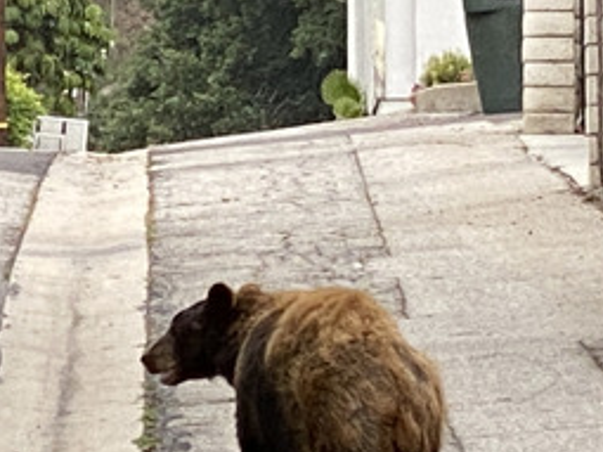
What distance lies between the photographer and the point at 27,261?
19157mm

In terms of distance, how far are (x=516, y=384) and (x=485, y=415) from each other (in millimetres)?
757

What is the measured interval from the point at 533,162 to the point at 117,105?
1518 inches

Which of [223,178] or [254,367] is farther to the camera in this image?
[223,178]

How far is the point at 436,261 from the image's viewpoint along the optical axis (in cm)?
1857

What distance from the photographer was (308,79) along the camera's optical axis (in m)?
57.4

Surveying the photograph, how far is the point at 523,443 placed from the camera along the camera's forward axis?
13.3m

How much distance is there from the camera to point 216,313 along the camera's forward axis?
34.3ft

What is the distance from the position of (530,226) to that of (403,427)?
10.7 meters

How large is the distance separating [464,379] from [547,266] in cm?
377

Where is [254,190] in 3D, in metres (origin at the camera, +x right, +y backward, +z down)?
(-0.35, -22.47, -0.26)

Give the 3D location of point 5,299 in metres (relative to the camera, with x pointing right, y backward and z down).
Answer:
(-1.71, -17.52, 0.42)

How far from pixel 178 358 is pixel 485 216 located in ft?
33.4

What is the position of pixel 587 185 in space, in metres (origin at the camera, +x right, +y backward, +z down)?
(2.09, -22.16, -0.29)

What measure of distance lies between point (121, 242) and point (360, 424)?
35.5 feet

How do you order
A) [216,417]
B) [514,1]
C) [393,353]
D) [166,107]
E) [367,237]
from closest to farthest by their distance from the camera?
[393,353]
[216,417]
[367,237]
[514,1]
[166,107]

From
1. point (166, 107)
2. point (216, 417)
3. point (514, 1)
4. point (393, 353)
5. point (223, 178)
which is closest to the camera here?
point (393, 353)

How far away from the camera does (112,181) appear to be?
23910 mm

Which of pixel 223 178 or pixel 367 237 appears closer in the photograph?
pixel 367 237

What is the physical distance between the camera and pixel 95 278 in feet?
61.1

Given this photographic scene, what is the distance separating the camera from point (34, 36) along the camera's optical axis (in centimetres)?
6084

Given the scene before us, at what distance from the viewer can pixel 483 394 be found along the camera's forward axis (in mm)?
14407

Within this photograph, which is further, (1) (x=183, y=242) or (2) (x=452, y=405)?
(1) (x=183, y=242)
